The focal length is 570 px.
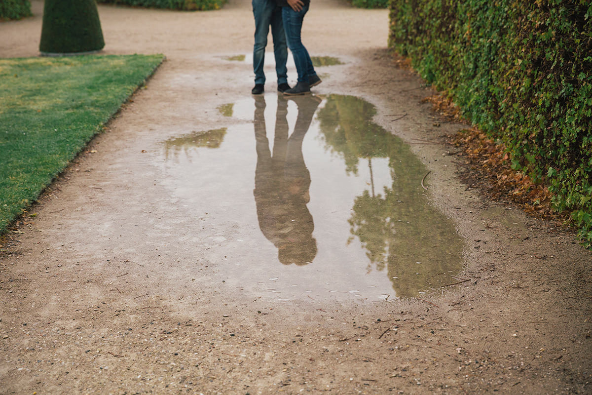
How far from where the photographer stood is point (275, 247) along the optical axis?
13.9 feet

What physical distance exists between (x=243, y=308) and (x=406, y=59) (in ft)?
27.9

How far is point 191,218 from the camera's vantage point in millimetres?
4695

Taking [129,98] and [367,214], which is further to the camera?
[129,98]

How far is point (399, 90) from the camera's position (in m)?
9.08

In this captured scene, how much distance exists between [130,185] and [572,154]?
3836mm

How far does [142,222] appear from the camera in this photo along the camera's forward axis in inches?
183

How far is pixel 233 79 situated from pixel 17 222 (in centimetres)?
591

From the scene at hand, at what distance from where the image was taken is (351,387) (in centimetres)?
283

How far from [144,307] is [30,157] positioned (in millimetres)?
3337

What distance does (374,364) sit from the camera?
9.84ft

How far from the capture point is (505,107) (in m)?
5.59

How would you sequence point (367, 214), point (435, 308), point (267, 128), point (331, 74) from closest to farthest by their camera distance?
1. point (435, 308)
2. point (367, 214)
3. point (267, 128)
4. point (331, 74)

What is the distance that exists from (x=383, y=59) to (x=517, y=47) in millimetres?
6646

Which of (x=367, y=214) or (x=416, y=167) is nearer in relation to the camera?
(x=367, y=214)

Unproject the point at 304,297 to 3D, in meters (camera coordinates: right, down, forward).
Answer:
(0.05, 0.63, 3.60)

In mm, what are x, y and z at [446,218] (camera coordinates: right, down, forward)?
(1234, 172, 4641)

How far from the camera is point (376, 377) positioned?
9.51ft

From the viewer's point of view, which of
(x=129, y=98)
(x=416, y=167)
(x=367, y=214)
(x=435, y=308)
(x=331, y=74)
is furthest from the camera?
(x=331, y=74)

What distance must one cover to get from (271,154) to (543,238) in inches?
119

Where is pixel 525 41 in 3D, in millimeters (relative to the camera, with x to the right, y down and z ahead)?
(2023, -1375, 4992)

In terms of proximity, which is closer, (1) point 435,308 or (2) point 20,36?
(1) point 435,308

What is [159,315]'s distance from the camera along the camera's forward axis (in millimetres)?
3447
